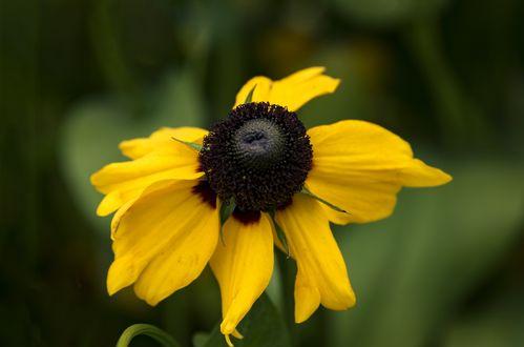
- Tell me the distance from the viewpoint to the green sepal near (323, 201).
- roughly 21.4 cm
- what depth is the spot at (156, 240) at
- roughly 21.1 cm
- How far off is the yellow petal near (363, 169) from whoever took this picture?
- roughly 21.7 cm
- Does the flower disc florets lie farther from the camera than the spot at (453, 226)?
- no
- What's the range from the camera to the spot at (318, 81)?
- roughly 23.0 cm
